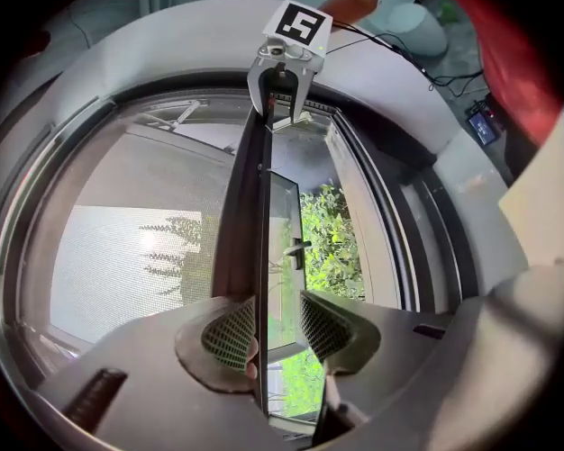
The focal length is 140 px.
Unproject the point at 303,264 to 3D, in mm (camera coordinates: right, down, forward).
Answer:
(77, 141, 483)

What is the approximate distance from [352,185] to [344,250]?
0.831ft

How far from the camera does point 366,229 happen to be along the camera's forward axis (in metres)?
0.259

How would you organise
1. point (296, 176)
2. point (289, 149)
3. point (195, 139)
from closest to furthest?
point (195, 139)
point (289, 149)
point (296, 176)

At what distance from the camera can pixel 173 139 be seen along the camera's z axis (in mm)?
357

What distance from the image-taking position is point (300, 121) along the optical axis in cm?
37.4

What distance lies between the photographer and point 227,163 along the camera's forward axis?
0.481m

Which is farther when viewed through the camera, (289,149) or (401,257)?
(289,149)

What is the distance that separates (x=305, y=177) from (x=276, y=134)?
289mm

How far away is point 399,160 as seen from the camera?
50.8 centimetres

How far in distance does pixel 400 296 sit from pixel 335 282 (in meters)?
0.352

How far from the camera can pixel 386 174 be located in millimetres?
223

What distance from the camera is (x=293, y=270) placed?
486mm

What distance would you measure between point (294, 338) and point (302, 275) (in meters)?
0.228

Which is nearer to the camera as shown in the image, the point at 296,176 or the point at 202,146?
the point at 202,146

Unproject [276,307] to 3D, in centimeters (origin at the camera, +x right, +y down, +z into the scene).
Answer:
(-1.9, 26.7, 40.5)

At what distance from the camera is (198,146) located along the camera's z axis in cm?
40.4

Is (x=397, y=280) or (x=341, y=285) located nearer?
(x=397, y=280)

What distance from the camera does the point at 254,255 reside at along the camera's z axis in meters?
0.111

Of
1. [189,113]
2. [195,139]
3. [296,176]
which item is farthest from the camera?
[296,176]

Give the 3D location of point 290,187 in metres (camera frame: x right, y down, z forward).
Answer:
(0.040, -0.178, 0.626)

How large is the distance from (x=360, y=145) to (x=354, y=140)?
25 mm

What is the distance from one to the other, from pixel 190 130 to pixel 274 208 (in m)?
0.431
